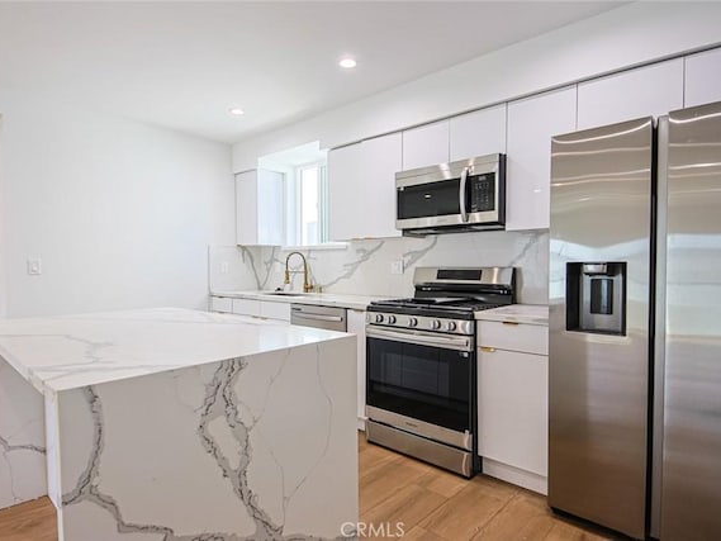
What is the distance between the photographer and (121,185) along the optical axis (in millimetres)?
3680

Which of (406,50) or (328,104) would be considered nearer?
(406,50)

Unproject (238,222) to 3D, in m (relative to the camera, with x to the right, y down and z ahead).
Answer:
(-1.26, -0.50, 4.48)

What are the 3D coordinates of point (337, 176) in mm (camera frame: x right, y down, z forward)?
(-181, -742, 3442)

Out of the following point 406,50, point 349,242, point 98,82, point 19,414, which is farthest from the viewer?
point 349,242

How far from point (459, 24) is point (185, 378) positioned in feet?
7.00

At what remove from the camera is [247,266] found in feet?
15.2

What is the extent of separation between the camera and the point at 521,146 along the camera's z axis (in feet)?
8.04

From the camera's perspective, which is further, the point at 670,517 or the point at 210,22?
the point at 210,22

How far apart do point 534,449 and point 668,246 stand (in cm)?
116

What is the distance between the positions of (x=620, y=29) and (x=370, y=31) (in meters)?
1.20

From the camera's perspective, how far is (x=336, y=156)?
3.44 metres

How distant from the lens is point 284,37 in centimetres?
234

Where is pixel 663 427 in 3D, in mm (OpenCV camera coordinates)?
(1189, 617, 1722)

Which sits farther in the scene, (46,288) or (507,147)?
(46,288)

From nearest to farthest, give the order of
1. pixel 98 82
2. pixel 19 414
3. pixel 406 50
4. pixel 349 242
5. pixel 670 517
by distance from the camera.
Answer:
pixel 670 517 → pixel 19 414 → pixel 406 50 → pixel 98 82 → pixel 349 242

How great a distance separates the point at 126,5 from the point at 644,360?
9.13ft

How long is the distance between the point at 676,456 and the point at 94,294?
153 inches

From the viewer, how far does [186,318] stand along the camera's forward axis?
76.3 inches

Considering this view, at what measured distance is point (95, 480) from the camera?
91 cm

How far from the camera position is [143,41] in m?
2.37

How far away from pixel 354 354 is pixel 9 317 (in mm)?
2933

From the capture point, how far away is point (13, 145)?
3.12 metres
